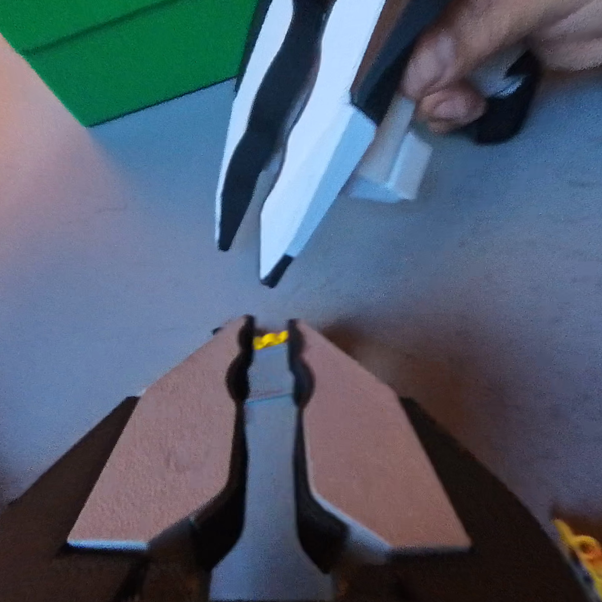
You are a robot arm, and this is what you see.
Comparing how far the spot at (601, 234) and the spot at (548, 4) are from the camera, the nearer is the spot at (548, 4).
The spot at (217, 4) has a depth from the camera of 22 centimeters.
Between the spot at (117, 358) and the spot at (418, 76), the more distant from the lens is the spot at (117, 358).
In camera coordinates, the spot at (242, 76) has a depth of 19 centimeters.
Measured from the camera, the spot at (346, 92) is 13 centimeters away.
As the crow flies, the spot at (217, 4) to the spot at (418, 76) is 13 centimeters.
